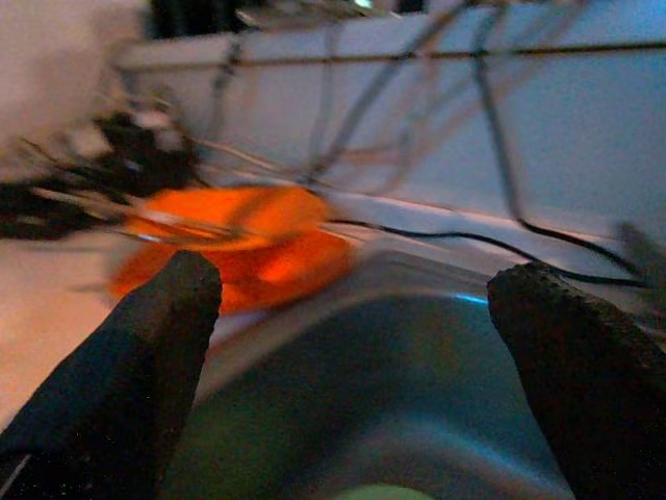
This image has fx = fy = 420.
Input: Range to the point at (x=22, y=384) (centimeters)? Tell me briefly.
Output: The camera is 27.3 cm from the point at (x=22, y=384).
Input: Depth estimate for the point at (x=342, y=92), please. Use centimeters. Tell me briefly.
Output: Close to 48.7 cm.
Input: What margin of depth does the point at (x=86, y=118) have over the point at (x=420, y=315) (centimeters)? Tell me briefly.
Output: 37.2 cm.
